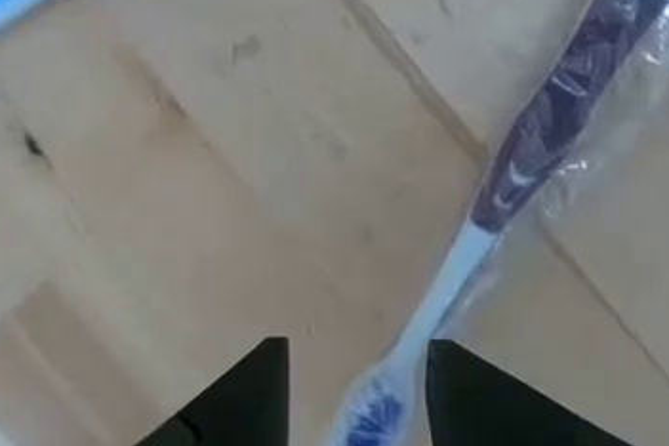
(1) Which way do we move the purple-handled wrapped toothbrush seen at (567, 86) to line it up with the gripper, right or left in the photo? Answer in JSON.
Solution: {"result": "left"}
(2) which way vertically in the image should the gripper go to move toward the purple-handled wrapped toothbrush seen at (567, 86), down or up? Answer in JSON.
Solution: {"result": "up"}
